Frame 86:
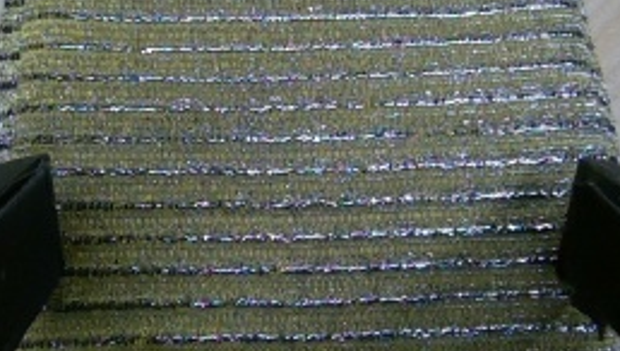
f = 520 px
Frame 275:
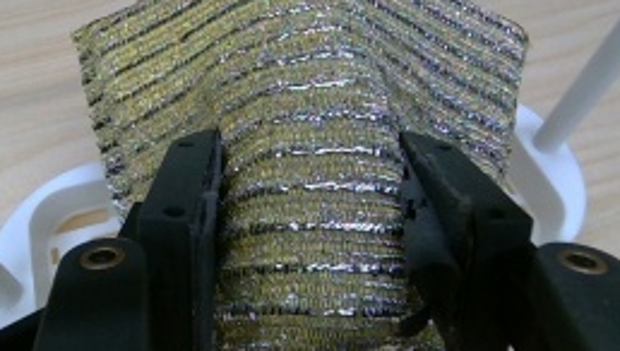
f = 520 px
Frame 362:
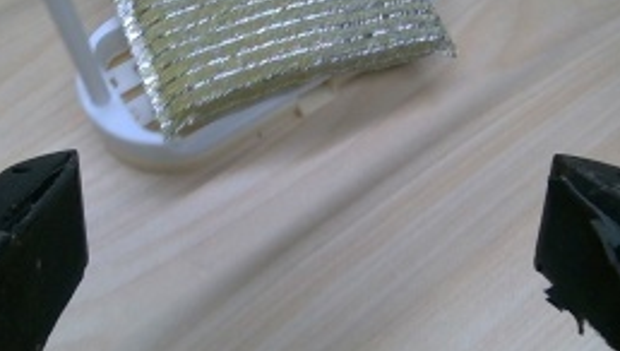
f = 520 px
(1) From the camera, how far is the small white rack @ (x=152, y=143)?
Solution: The depth at the small white rack @ (x=152, y=143) is 18.1 centimetres.
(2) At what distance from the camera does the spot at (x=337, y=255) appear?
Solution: The camera sees the spot at (x=337, y=255) at a depth of 19.9 centimetres.
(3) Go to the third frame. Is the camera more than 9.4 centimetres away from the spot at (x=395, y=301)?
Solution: Yep
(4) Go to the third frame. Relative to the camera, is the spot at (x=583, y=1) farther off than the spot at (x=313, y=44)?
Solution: Yep
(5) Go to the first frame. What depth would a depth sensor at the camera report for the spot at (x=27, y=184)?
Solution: Looking through the camera, the spot at (x=27, y=184) is about 7.6 centimetres away.
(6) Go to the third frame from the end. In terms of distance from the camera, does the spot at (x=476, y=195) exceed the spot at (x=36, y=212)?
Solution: Yep
